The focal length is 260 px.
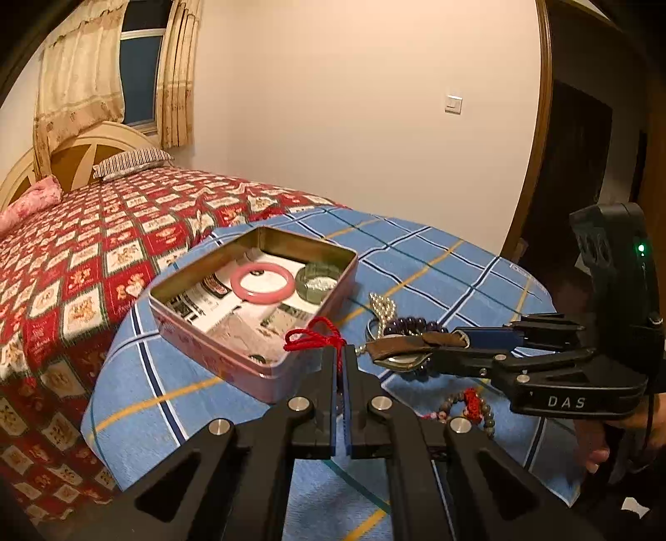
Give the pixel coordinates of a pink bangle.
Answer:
[262, 283]

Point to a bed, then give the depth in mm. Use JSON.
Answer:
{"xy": [125, 233], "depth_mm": 395}

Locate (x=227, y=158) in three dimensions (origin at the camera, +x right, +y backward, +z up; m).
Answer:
(-1.061, -2.125, 1.260)

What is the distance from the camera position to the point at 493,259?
0.418 m

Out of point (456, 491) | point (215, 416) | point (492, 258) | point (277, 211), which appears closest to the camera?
point (456, 491)

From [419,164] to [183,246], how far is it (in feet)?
4.053

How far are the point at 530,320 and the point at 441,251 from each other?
277 millimetres

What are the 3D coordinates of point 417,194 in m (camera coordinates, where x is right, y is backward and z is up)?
(0.450, -1.291, 0.511)

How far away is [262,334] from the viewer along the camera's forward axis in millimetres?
235

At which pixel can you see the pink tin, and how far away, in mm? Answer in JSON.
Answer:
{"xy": [267, 375], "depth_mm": 158}

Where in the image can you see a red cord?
[317, 335]

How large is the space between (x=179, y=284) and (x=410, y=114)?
138.4 centimetres

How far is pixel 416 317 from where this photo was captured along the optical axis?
0.284 metres

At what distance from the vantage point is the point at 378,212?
1483 millimetres

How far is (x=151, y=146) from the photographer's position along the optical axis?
1392mm

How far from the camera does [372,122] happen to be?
1.239 m

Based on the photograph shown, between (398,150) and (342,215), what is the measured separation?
1.018 metres

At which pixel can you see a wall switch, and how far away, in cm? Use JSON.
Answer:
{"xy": [453, 103], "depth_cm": 94.0}

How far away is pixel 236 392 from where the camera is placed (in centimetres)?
18.1

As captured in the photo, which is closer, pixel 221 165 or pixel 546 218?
pixel 546 218

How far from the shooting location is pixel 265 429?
2.55 inches

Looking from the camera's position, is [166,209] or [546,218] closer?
[166,209]
